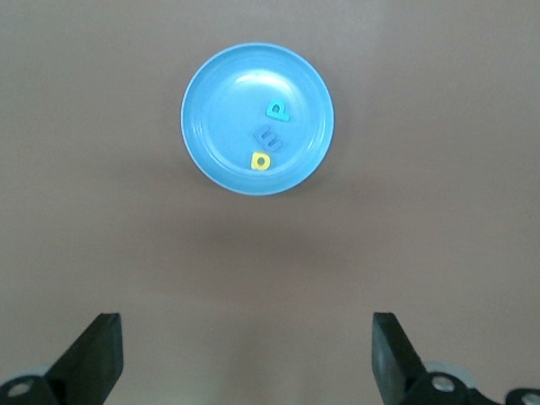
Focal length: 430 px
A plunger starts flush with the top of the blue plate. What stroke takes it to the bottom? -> 18 millimetres
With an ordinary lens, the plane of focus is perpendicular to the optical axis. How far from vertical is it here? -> 73 degrees
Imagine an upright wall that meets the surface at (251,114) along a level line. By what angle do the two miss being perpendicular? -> 1 degree
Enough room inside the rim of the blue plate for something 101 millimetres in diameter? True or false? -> true
